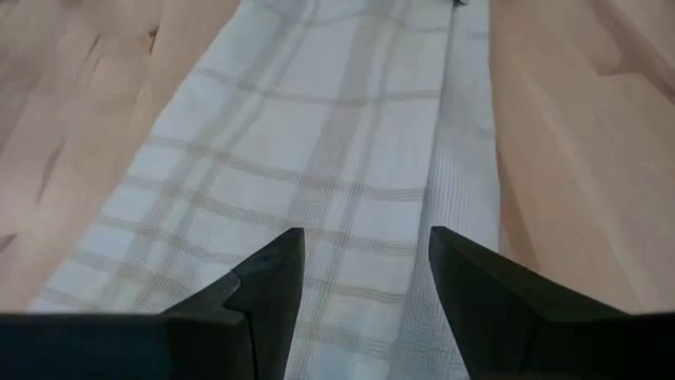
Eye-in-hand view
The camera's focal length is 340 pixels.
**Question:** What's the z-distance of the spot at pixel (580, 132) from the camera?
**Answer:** about 0.190 metres

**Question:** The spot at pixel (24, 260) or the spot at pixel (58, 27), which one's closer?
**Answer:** the spot at pixel (24, 260)

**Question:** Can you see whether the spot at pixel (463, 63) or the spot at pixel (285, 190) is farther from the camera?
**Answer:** the spot at pixel (463, 63)

